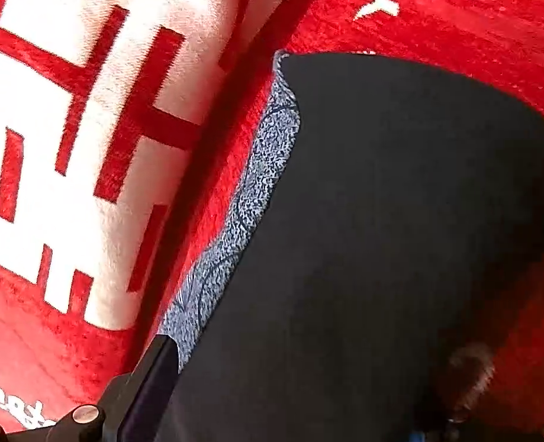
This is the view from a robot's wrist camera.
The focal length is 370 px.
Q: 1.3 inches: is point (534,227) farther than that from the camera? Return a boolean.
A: True
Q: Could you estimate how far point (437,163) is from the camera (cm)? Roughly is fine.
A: That's 10 centimeters.
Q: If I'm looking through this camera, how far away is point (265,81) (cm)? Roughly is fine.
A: Roughly 23 centimeters from the viewpoint.
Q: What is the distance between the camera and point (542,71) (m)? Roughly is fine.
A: I'd say 0.08 meters.
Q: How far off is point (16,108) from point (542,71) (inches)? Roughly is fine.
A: Best guess: 11 inches.
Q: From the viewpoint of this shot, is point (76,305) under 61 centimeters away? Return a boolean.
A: True
